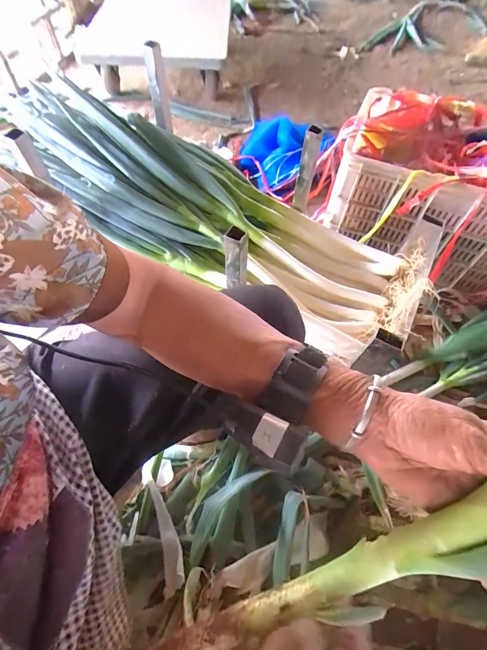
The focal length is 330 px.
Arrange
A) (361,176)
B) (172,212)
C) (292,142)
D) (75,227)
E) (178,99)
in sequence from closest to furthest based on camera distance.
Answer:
1. (75,227)
2. (172,212)
3. (361,176)
4. (292,142)
5. (178,99)

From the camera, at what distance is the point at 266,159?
1049 mm

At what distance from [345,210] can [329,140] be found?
1.089 feet

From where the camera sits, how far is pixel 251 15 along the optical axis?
4.222 feet

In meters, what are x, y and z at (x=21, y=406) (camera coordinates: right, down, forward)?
(-0.177, 0.065, 0.266)

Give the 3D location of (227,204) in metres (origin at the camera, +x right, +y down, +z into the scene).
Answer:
(-0.030, -0.221, 0.608)

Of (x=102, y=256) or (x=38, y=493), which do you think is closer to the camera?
(x=102, y=256)

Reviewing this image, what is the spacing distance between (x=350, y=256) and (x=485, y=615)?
67.5 centimetres

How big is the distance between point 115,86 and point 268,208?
0.96 meters

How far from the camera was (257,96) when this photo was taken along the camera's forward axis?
1279 mm

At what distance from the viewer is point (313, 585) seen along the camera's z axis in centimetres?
25.4

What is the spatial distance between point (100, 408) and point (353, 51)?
68.39 inches

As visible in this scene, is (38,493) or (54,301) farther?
(38,493)

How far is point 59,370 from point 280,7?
1542 mm

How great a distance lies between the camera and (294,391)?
0.27 m

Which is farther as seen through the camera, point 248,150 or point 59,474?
point 248,150

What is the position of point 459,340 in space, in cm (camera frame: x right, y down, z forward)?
(26.9, 2.0, 41.5)

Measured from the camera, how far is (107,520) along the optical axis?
0.35m

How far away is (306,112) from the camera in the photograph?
1213mm

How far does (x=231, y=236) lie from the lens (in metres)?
0.43

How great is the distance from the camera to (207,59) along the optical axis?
1100mm

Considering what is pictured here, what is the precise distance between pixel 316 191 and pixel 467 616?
106.4cm

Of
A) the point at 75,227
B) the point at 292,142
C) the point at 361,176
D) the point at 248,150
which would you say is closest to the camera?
the point at 75,227
